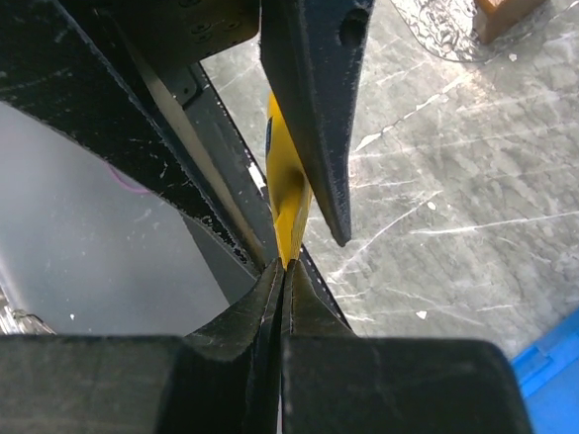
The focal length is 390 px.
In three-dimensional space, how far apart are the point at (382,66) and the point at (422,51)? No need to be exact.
4 centimeters

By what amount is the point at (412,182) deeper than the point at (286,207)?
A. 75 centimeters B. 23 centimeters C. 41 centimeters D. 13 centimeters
B

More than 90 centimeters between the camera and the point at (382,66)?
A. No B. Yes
A

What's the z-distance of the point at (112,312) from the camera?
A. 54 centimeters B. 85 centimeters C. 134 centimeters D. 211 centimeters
A

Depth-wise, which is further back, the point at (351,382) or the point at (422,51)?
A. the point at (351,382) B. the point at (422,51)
B

